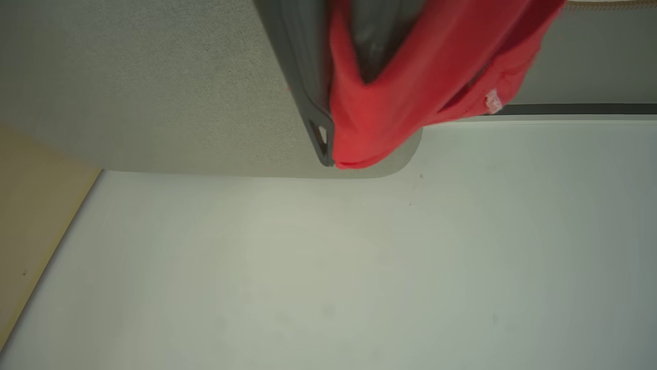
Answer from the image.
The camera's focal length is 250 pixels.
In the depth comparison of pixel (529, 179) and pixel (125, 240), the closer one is pixel (529, 179).
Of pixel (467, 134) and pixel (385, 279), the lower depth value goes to pixel (385, 279).
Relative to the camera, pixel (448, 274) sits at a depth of 553 mm.
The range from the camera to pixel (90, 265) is 746 mm.
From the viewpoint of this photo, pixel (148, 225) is 773 mm away.
